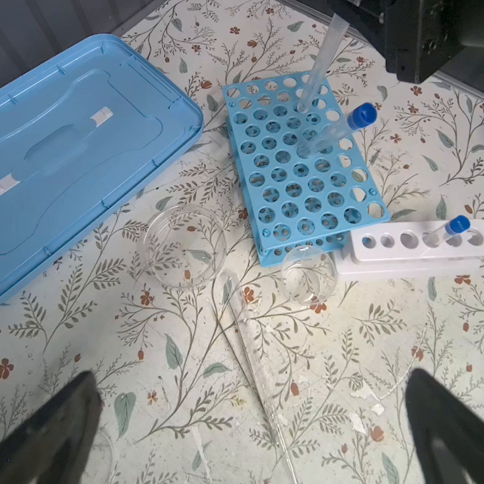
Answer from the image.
[request] To put a marker next to the light-blue lid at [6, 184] on the side farthest from the bottle at [359, 119], should it go on the left or right of the light-blue lid in the photo?
[reply] left
[request] Should I advise someone starting from the bottle at [359, 119] to search to the left in the image for the light-blue lid?
[reply] yes
[request] In a nearest-first ordering of the bottle at [359, 119] and the light-blue lid by distance from the camera, would placing the light-blue lid first be correct or wrong?
[reply] wrong
[request] With only the camera's flash lighting them and equally reflective surfaces, which should I tell someone will look dimmer, the light-blue lid or the bottle at [359, 119]?
[reply] the light-blue lid
